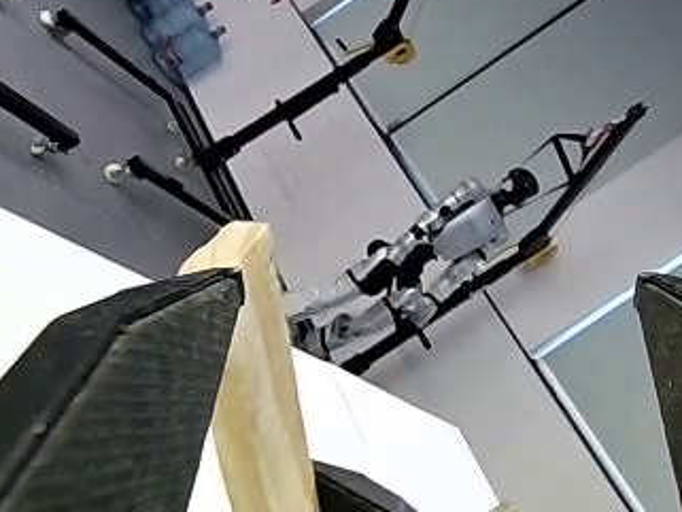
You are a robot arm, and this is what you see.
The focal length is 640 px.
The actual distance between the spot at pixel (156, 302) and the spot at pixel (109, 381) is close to 1.4 cm.
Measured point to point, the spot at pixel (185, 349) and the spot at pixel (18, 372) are 2.2 cm apart.
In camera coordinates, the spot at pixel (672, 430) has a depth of 8.4 cm.
